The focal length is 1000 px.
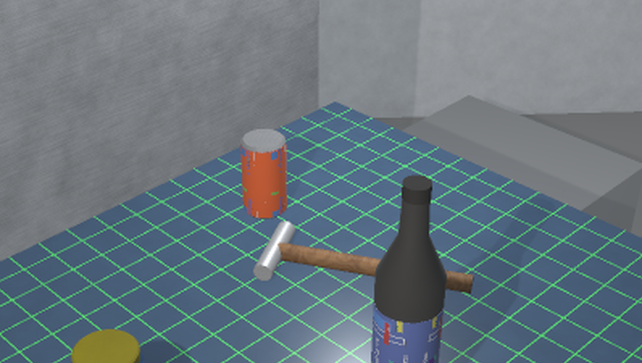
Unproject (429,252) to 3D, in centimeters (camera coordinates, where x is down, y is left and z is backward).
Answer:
(7.4, -11.2, -103.7)

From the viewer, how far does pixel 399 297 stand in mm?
1041

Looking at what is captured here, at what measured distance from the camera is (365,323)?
4.219 feet

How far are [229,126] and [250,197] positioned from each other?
27.7 centimetres

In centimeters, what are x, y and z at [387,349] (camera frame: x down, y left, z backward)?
(18.3, -7.3, -108.4)

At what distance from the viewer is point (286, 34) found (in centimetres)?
173.3

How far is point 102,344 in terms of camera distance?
1.035 m

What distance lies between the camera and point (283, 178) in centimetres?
146.6

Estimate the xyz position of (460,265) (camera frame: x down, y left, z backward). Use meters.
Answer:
(0.117, -0.193, -1.394)

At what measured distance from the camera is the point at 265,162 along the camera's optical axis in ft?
4.698

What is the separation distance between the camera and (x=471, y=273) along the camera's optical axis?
1.379 meters

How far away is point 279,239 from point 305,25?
506 millimetres

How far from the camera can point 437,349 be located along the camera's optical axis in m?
1.101

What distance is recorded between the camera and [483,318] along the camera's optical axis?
4.254ft
